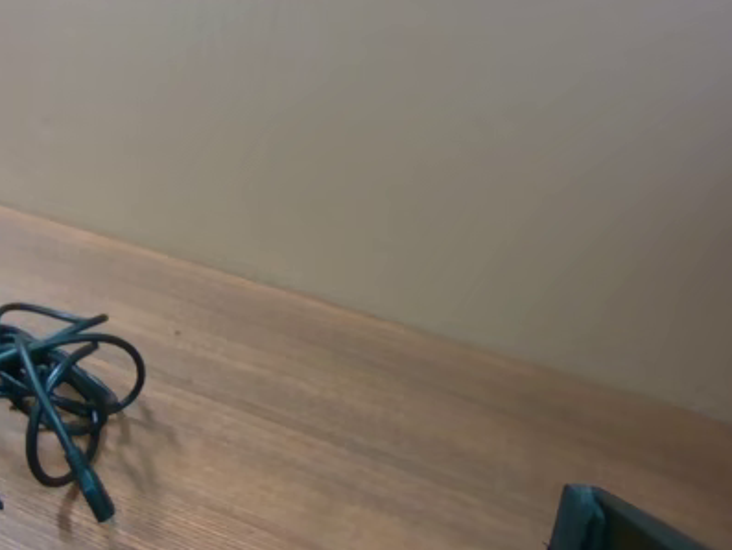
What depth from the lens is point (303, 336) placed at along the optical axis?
55.9cm

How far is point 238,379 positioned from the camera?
0.467 metres

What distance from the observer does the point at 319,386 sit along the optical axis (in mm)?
488

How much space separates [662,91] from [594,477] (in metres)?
0.323

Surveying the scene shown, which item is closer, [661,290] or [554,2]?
[554,2]

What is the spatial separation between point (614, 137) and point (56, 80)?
0.560 m

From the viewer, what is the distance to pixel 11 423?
1.147 ft

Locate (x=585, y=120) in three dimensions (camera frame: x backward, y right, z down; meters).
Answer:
(-0.558, 0.189, -0.134)

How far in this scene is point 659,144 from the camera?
0.557m

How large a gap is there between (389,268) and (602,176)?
0.690 ft

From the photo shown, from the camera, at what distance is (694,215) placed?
571mm

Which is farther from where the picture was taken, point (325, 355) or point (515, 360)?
point (515, 360)

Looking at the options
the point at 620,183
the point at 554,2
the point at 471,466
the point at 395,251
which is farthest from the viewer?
the point at 395,251

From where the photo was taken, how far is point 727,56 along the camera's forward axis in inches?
20.82

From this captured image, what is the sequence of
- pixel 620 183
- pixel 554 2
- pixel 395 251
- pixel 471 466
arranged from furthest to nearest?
pixel 395 251
pixel 620 183
pixel 554 2
pixel 471 466

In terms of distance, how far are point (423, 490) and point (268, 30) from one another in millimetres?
431

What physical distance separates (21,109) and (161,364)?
386 mm

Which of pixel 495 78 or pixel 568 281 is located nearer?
pixel 495 78

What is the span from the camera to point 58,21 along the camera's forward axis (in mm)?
593

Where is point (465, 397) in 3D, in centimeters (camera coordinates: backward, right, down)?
(-53.6, 8.5, 10.7)

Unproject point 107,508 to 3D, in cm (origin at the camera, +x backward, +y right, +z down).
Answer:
(-28.0, -12.9, 11.7)

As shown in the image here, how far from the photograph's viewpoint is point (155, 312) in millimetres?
530

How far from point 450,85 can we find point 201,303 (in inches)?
12.13
